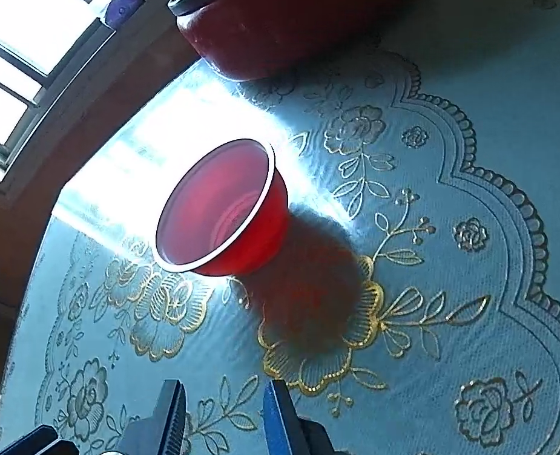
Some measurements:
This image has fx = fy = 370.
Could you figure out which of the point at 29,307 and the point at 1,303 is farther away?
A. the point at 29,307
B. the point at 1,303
B. the point at 1,303
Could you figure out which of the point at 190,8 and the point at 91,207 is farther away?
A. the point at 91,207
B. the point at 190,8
A. the point at 91,207
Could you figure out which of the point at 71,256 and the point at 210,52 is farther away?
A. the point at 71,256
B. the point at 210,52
A. the point at 71,256
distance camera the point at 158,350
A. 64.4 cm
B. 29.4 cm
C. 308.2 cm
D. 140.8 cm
B. 29.4 cm
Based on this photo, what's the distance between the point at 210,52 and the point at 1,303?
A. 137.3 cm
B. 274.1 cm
B. 274.1 cm
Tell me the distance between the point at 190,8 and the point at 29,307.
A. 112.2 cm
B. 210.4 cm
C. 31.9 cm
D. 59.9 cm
D. 59.9 cm
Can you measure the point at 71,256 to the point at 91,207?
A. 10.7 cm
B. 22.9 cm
A. 10.7 cm
